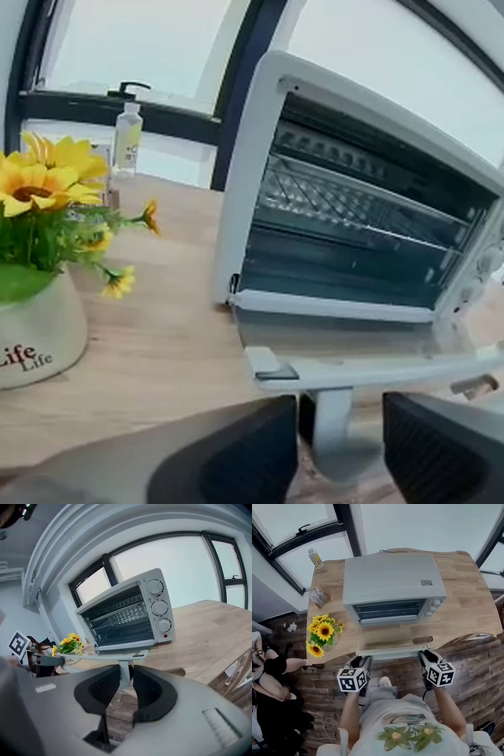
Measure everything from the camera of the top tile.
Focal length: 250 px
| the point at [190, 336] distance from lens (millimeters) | 264 |
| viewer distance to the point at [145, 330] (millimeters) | 260 |
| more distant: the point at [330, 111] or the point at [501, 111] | point at [501, 111] |
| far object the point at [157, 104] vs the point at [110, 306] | point at [157, 104] |
